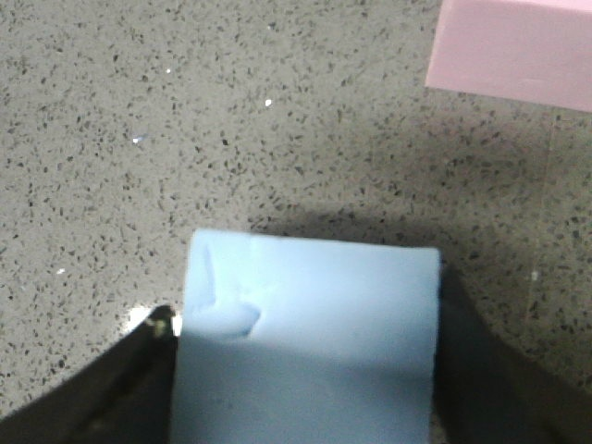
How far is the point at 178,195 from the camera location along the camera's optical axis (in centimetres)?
18.1

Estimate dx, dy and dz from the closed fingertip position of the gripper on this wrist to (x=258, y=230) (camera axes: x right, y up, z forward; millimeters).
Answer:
(-16, 24, 58)

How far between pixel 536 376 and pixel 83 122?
18.3 centimetres

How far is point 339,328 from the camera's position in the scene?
97 millimetres

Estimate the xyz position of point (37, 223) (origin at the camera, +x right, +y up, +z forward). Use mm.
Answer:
(-105, -5, 188)

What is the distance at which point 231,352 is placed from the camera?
0.098 metres

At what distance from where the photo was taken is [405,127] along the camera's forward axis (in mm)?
172

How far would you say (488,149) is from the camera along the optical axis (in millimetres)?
167

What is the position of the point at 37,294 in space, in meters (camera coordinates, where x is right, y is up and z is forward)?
(-0.102, -0.033, 0.184)

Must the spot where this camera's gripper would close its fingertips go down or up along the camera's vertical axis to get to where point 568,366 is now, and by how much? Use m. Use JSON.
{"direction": "down", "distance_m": 0.020}

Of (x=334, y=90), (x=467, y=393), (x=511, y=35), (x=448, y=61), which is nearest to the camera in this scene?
(x=467, y=393)

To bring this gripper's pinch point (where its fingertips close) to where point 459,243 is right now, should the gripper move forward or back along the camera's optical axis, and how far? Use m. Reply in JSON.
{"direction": "forward", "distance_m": 0.047}

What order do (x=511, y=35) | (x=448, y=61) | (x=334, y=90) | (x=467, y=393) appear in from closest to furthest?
(x=467, y=393), (x=511, y=35), (x=448, y=61), (x=334, y=90)

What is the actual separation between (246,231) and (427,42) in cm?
10.0

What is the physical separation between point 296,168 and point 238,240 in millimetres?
78

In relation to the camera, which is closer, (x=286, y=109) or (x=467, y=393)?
(x=467, y=393)

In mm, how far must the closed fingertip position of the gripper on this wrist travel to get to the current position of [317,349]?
20

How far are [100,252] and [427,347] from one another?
0.450 feet

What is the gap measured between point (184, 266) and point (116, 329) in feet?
0.118

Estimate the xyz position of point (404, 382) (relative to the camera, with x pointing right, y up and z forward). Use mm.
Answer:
(23, -35, 94)

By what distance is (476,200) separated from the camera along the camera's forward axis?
0.165 metres

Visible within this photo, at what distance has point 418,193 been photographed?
16.8cm

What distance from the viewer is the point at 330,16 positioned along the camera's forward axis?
0.182 m

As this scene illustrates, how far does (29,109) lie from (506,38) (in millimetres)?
185

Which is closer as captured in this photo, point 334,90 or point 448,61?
point 448,61

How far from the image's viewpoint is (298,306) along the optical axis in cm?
9.8
